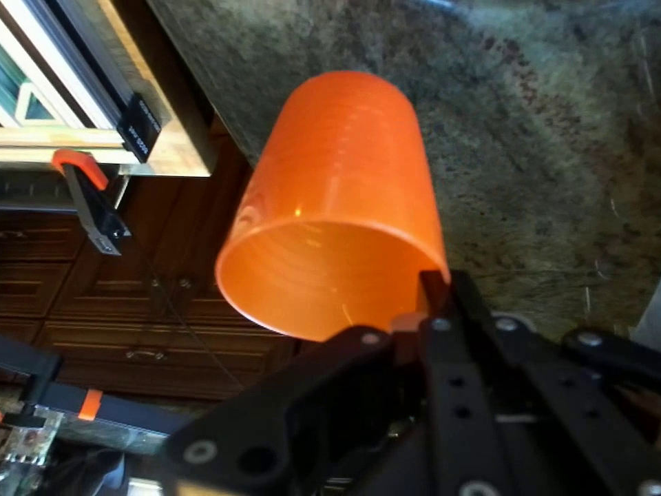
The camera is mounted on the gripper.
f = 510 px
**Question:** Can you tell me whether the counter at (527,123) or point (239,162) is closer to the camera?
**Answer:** the counter at (527,123)

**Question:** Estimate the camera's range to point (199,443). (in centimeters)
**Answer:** 8.7 centimetres

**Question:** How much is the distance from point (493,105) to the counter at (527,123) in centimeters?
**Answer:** 2.0 centimetres

